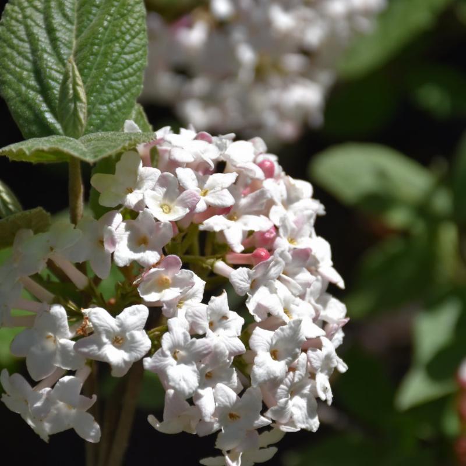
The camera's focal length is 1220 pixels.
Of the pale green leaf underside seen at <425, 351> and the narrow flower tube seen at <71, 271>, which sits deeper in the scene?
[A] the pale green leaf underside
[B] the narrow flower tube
[A] the pale green leaf underside
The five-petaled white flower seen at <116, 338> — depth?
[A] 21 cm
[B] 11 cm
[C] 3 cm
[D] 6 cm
[A] 21 cm
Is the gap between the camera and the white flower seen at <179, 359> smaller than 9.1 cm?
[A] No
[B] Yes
[A] No
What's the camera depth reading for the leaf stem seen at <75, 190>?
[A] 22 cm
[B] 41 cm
[A] 22 cm
